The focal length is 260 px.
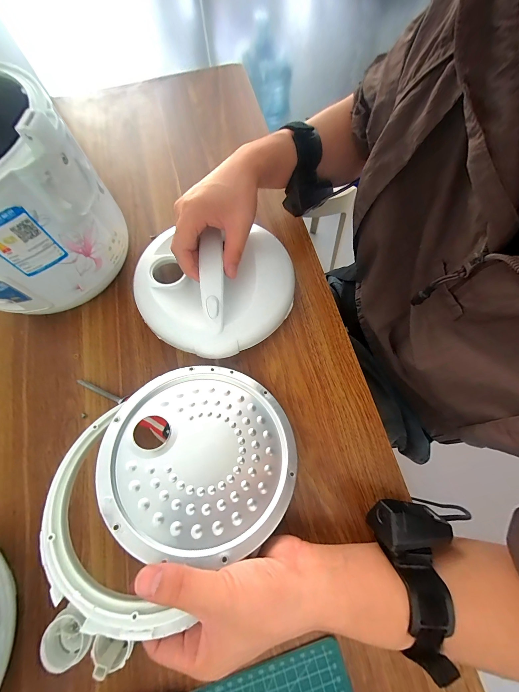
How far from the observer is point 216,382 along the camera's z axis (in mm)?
308

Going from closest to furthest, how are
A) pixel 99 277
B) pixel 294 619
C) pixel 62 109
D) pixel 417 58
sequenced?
pixel 294 619, pixel 417 58, pixel 99 277, pixel 62 109

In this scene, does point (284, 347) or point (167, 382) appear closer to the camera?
point (167, 382)

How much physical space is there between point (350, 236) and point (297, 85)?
86.2 centimetres

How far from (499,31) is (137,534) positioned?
1.319ft

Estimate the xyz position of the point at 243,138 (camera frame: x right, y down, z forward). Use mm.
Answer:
(-31, -396, 506)

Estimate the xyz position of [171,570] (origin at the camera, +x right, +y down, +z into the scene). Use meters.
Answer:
(-0.063, 0.162, 0.191)

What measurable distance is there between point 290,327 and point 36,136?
11.71 inches

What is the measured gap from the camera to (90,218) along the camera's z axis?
292 mm

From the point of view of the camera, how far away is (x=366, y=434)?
309mm

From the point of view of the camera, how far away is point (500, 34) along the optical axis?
0.477 ft

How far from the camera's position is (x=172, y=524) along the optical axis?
0.222 meters

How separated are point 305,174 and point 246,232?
0.126 m

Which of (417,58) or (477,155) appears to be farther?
(417,58)

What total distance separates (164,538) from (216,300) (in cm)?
22.1

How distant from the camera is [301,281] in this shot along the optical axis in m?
0.374

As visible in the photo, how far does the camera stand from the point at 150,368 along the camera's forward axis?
0.336 meters

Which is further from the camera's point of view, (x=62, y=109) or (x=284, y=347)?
(x=62, y=109)

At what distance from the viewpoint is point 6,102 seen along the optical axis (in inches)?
10.65

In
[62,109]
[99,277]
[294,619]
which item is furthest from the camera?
[62,109]

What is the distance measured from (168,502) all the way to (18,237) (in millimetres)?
277

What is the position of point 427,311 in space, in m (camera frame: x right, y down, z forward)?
(0.177, -0.036, 0.281)

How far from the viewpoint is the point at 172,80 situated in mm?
521
